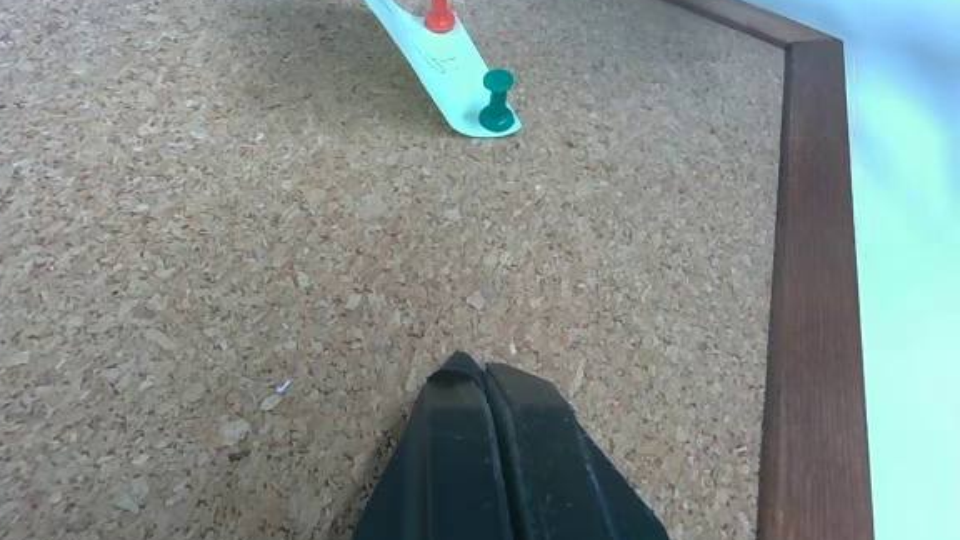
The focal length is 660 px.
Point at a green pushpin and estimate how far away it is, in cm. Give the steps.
Pixel: (497, 102)
Edge pixels: (497, 69), (497, 132)
Apparent span = 132 − 69 = 63 px
Real span ≈ 1.3 cm
Depth = focal length × real span ÷ apparent span = 660 × 1.3 ÷ 63 = 13.6 cm
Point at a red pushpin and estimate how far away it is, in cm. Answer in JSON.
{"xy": [440, 2], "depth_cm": 16.4}
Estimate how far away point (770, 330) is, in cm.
12.8
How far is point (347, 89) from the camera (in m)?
0.145
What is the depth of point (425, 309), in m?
0.113
